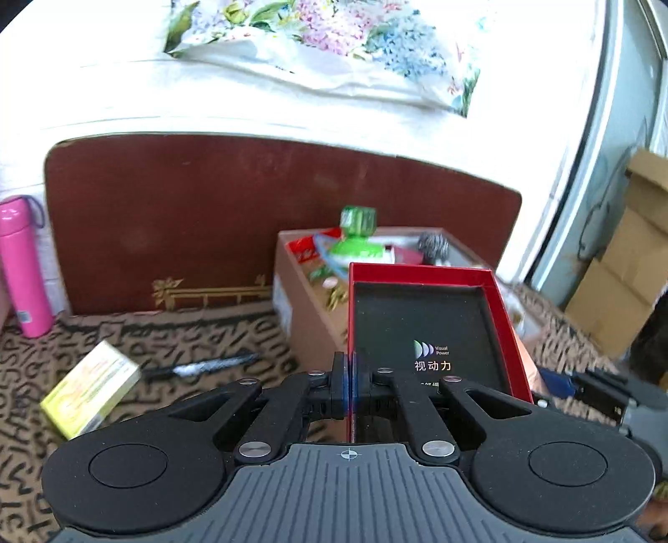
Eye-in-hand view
The segment joining the red tray @ 422,276 and point 323,449 has a length of 6.0 inches.
The real-world distance between point 198,403 and point 218,84 is approximately 15.0 inches.
The distance separating point 464,50 and point 474,265 is roughly 14.0 inches.
